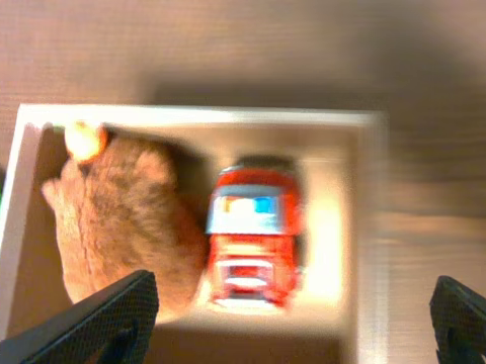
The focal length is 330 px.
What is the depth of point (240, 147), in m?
0.220
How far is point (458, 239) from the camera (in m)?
0.247
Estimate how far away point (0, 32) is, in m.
0.297
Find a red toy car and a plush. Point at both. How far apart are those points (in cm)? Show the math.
Red toy car: pixel (255, 208), depth ≈ 18.1 cm
Plush: pixel (129, 231), depth ≈ 16.7 cm
Difference in the image plane ≈ 6.4 cm
Depth difference = 18.1 − 16.7 = 1.4 cm
Distance = √(difference in the image plane² + depth difference²) = √(6.4² + 1.4²) = 6.6 cm
